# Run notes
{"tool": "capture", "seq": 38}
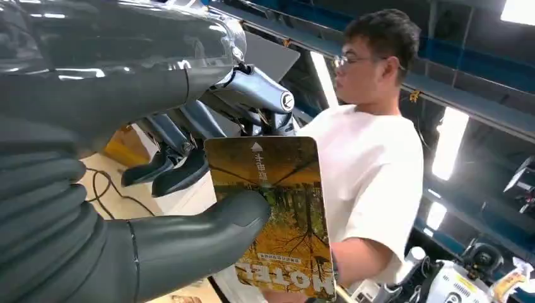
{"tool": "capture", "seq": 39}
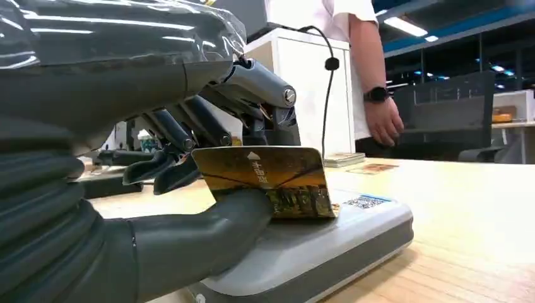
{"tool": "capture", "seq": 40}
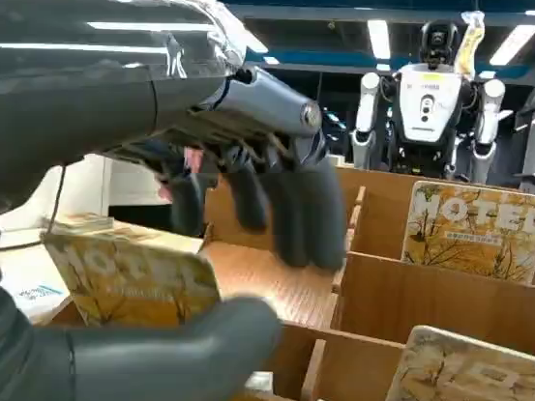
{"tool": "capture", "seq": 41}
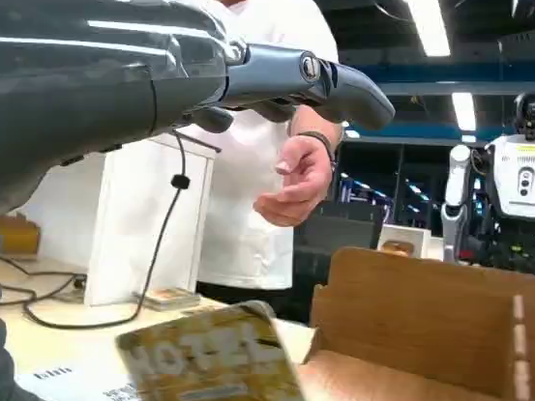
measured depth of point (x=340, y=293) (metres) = 0.24
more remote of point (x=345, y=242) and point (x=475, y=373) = point (x=345, y=242)
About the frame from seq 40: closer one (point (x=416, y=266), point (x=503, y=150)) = point (x=416, y=266)
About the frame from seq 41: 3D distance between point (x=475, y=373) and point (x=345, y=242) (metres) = 1.33
